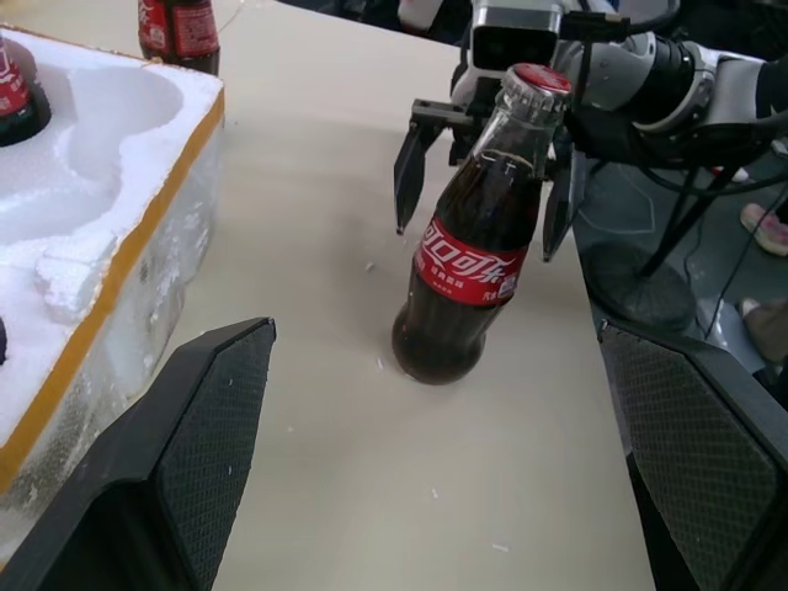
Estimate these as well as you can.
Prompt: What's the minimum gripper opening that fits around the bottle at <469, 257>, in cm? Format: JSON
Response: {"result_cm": 5}

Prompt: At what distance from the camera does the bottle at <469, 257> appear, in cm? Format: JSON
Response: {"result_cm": 22}

